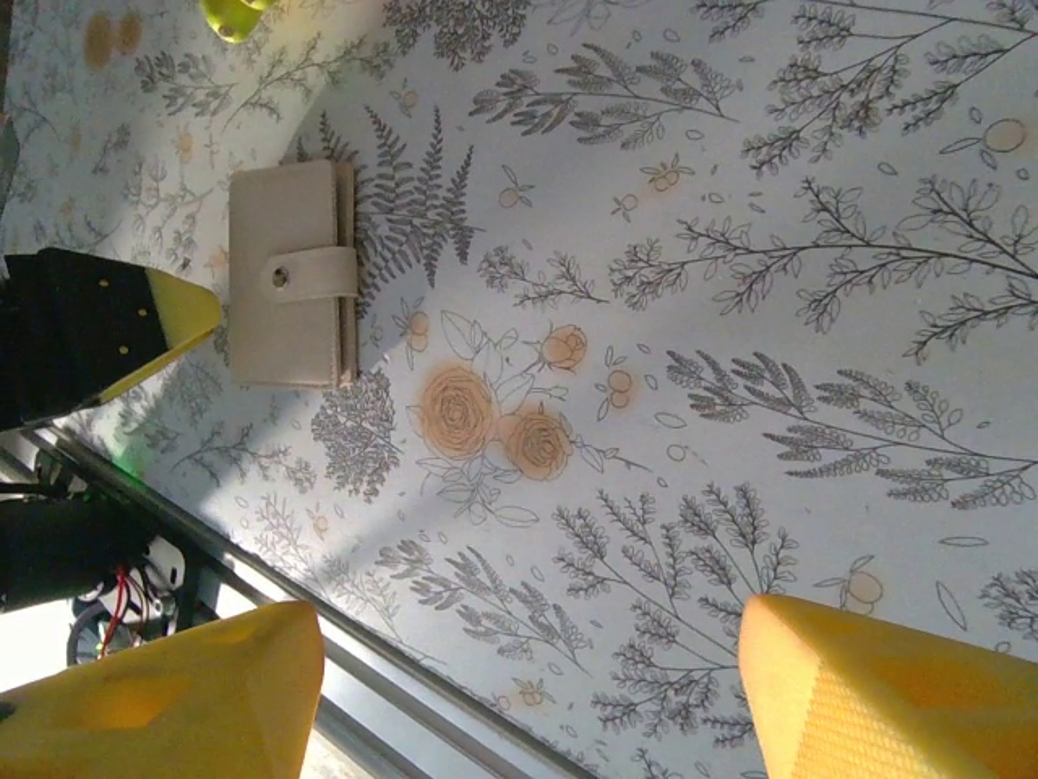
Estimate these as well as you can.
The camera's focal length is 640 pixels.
Judging from the image, the wallet @ (294, 258) is about 0.105 meters long.
The estimated depth of the wallet @ (294, 258) from the camera is 0.289 meters.
